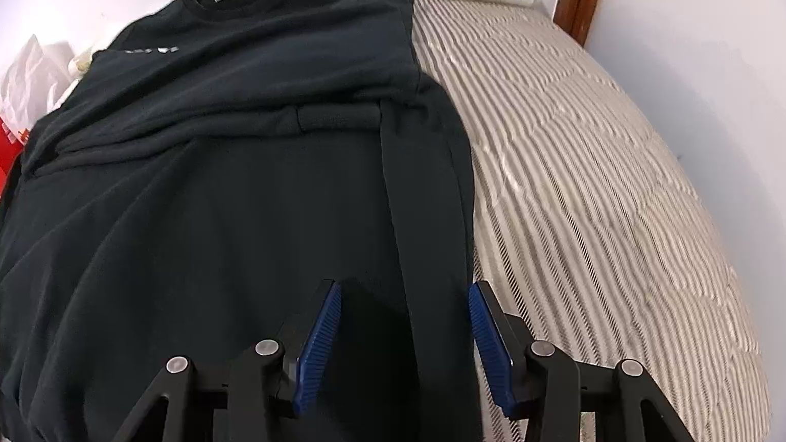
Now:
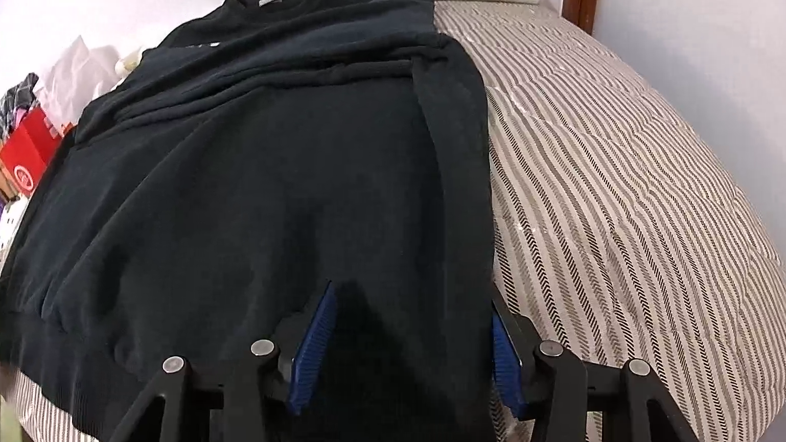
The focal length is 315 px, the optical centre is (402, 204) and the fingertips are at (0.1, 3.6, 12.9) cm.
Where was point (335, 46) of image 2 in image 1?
[294, 83]
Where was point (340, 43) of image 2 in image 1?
[300, 78]
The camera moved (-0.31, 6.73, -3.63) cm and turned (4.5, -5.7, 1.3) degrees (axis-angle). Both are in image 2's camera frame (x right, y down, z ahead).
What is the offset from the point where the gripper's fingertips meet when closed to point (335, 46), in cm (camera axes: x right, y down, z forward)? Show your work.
In image 1: (294, 83)
Lens distortion: too large to triangulate
Depth ≈ 23.2 cm
Right of the camera ≈ -5.5 cm
Down from the camera ≈ -13.0 cm
Offset = (right, down, depth) − fingertips = (-5.5, -13.0, 23.2) − (0.1, 3.6, 12.9) = (-5.6, -16.6, 10.3) cm
Between the fingers? no
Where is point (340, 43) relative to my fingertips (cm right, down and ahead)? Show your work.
In image 1: (300, 78)
Lens distortion: too large to triangulate
Depth ≈ 24.4 cm
Right of the camera ≈ -5.3 cm
Down from the camera ≈ -14.0 cm
Offset = (right, down, depth) − fingertips = (-5.3, -14.0, 24.4) − (0.1, 3.6, 12.9) = (-5.4, -17.6, 11.5) cm
Between the fingers? no
